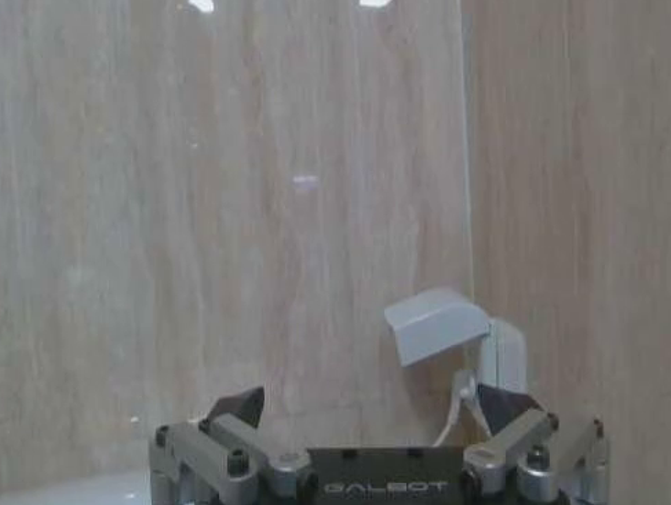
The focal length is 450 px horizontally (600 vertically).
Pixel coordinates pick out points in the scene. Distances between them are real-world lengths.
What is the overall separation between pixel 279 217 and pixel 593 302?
1.243 ft

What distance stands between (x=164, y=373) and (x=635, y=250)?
0.540 meters

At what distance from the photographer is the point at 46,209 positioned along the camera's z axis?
572 millimetres

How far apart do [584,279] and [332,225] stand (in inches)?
12.43

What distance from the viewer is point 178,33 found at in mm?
575

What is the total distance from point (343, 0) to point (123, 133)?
0.315m

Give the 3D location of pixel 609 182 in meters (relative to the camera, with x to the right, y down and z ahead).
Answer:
(0.224, -0.043, 0.352)

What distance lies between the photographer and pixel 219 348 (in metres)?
0.595

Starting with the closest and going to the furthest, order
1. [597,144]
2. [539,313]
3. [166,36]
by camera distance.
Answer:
[597,144]
[539,313]
[166,36]

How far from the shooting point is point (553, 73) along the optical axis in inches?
16.44

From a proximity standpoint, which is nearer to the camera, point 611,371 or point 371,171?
point 611,371

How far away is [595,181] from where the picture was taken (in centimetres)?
36.8

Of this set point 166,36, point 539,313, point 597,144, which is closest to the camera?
point 597,144

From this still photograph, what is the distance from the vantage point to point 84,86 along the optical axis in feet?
1.856

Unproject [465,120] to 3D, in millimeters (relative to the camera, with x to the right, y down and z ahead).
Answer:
(182, -138, 616)

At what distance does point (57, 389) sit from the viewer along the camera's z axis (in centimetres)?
58.3

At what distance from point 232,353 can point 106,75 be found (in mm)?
307

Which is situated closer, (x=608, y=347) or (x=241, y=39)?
(x=608, y=347)

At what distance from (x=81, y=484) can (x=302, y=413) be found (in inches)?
10.67

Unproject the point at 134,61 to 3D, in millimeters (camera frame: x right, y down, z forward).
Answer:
(-253, -180, 571)

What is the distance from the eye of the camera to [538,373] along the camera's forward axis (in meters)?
0.473

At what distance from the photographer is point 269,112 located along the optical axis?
59.2 cm
